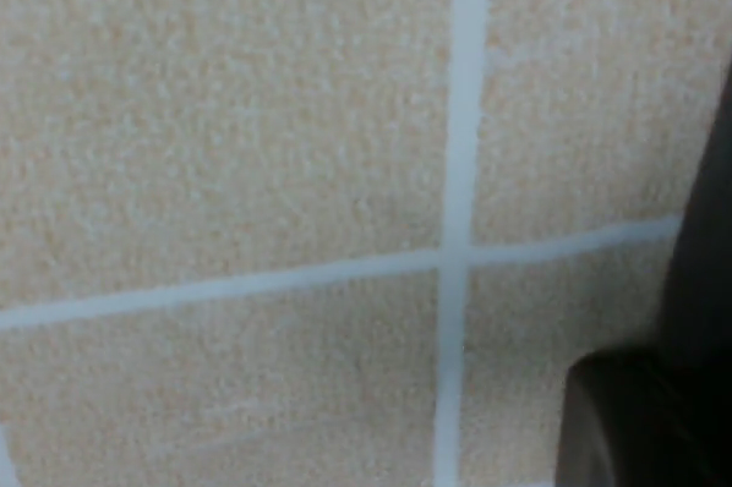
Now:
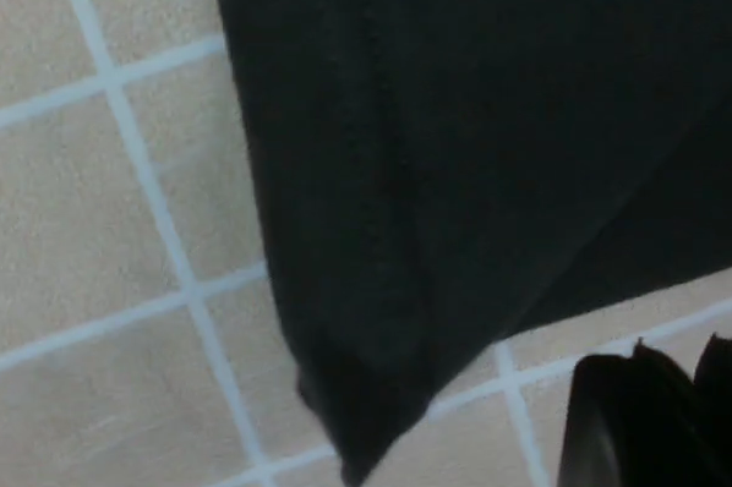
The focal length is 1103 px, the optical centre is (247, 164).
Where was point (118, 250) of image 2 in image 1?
[361, 176]
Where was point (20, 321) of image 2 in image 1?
[157, 253]
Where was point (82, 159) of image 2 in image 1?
[360, 15]
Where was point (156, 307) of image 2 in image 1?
[385, 270]
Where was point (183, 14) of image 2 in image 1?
out of view
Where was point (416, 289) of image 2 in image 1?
out of view
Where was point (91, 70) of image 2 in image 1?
out of view
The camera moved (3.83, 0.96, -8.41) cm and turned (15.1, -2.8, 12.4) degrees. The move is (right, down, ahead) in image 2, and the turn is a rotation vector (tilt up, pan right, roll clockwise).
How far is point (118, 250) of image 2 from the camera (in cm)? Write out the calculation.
Same point in image 1: (361, 176)
Lens distortion: small
Corrected for the turn = (361, 176) rotated by (-15.1, 2.8, -12.4) degrees = (453, 441)
Disparity in x = 453 - 118 = 335 px
Pixels from centre = 453 - 247 = 206 px
Depth = (focal length * move right - pixels from centre * move ahead) / disparity = (1103 * 3.83 - 206 * (-8.41)) / 335 = (4224.49 - (-1732.46)) / 335 = 5956.95 / 335 = 17.8 cm
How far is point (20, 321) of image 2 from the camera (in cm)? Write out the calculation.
Same point in image 1: (157, 253)
Lens distortion: small
Corrected for the turn = (157, 253) rotated by (-15.1, 2.8, -12.4) degrees = (262, 569)
Disparity in y = 569 - 321 = 248 px
Pixels from centre = 569 - 164 = 405 px
Depth = (focal length * move down - pixels from centre * move ahead) / disparity = (1103 * 0.96 - 405 * (-8.41)) / 248 = (1058.88 - (-3406.05)) / 248 = 4464.93 / 248 = 18.0 cm
